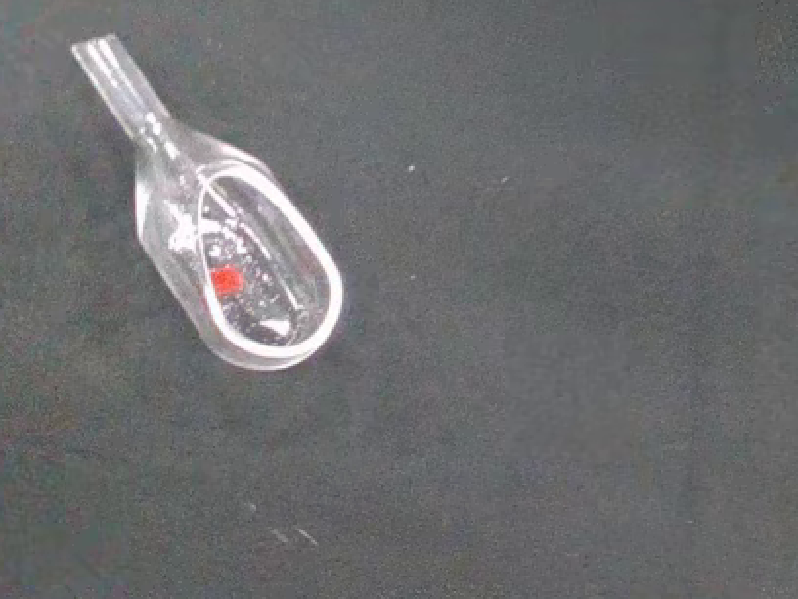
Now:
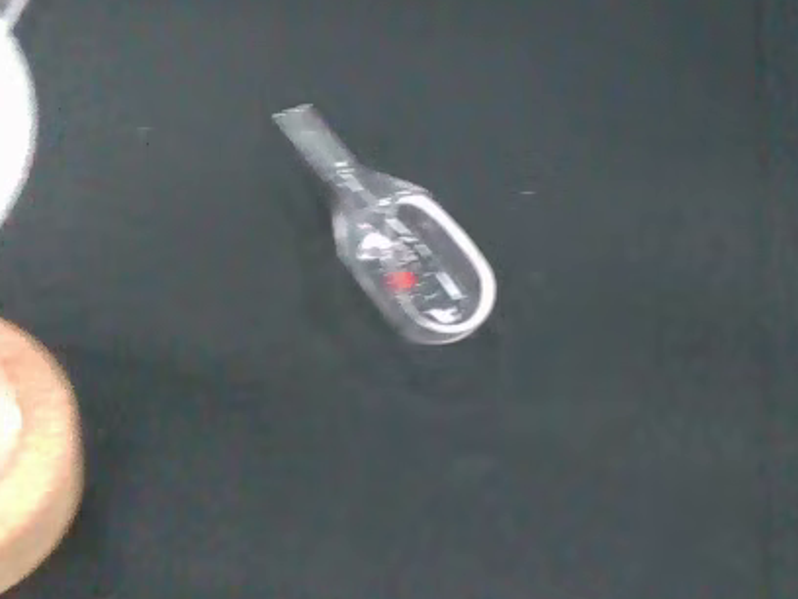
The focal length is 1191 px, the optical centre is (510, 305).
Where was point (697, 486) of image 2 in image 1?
[598, 568]
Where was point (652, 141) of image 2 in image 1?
[580, 108]
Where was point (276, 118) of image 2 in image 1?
[75, 51]
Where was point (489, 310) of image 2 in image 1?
[335, 328]
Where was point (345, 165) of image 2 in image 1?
[157, 119]
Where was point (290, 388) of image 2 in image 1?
[47, 424]
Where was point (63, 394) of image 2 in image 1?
out of view
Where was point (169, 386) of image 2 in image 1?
out of view
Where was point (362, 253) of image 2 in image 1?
[172, 239]
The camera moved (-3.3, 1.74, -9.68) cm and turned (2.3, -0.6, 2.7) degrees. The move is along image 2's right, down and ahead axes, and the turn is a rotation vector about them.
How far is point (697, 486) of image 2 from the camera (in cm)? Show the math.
In image 1: (598, 568)
Lens distortion: small
With the camera's turn undone = (598, 568) rotated by (-2.3, 0.6, -2.7) degrees = (625, 614)
Disparity in y = 614 − 486 = 128 px
Pixels from centre = 614 − 305 = 309 px
Depth = (focal length × move down − pixels from centre × move ahead) / disparity = (1191 × 1.74 − 309 × (-9.68)) / 128 = (2072.34 − (-2991.12)) / 128 = 5063.46 / 128 = 39.6 cm
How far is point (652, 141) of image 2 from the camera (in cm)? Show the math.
In image 1: (580, 108)
Lens distortion: small
With the camera's turn undone = (580, 108) rotated by (-2.3, 0.6, -2.7) degrees = (584, 153)
Disparity in x = 584 − 652 = -68 px
Pixels from centre = 584 − 510 = 74 px
Depth = (focal length × move right − pixels from centre × move ahead) / disparity = (1191 × (-3.3) − 74 × (-9.68)) / (-68) = (-3930.3 − (-716.32)) / (-68) = -3213.98 / (-68) = 47.3 cm
